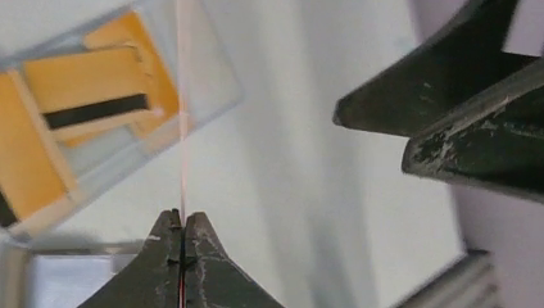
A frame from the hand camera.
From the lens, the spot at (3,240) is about 0.328 m away.
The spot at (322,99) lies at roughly 0.570 m from the camera.
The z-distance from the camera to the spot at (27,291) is 0.328 m.
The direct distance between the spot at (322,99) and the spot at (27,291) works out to 0.346 m.
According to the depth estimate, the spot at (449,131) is 0.196 m from the camera.
